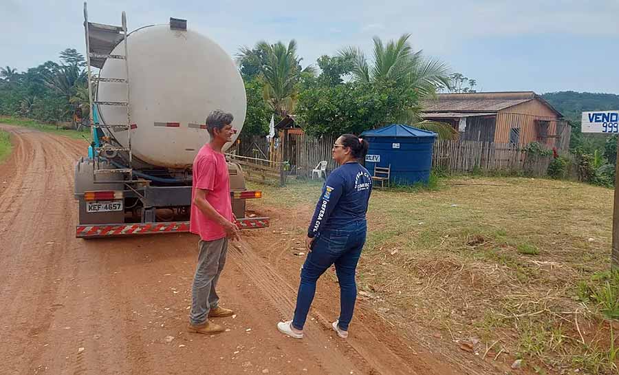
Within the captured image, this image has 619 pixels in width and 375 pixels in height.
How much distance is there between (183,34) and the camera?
561cm

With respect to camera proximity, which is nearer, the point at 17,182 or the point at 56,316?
the point at 56,316

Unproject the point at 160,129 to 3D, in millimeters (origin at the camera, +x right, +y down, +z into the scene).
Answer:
(-1859, -721, 5477)

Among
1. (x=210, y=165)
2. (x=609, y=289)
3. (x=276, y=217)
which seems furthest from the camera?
(x=276, y=217)

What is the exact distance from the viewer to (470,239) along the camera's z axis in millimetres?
6270

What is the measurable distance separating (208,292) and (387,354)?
5.20ft

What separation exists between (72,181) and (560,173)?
1848 cm

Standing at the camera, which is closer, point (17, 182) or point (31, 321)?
point (31, 321)

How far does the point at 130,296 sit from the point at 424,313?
301cm

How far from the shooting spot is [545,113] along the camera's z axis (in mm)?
24312

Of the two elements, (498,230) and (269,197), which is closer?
(498,230)

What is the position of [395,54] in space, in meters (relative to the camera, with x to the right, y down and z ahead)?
(3.31, -5.09, 16.83)

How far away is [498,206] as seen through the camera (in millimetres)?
9883

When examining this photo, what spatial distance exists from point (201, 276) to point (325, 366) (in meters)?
1.27

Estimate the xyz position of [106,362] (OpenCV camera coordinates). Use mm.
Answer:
(-1527, 1313, 3295)

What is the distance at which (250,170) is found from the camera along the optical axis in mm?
14289

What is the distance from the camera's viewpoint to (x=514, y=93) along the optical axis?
25.5m

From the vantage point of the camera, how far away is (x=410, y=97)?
14305 mm

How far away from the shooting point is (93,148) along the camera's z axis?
21.6 ft

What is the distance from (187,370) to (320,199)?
5.26 ft

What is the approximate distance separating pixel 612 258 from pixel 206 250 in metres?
4.11

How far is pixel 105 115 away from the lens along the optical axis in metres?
5.89

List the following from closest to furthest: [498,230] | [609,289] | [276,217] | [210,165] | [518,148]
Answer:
[210,165]
[609,289]
[498,230]
[276,217]
[518,148]
